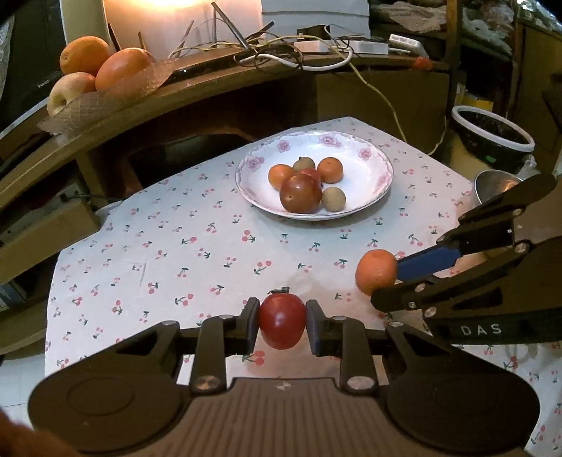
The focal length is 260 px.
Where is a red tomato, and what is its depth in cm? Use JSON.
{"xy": [281, 311], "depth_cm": 14.3}
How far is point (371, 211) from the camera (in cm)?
27.2
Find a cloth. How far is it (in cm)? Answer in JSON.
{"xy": [184, 251], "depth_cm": 26.5}
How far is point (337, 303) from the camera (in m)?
0.208
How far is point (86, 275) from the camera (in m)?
0.251
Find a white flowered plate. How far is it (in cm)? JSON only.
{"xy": [367, 170], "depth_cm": 30.4}
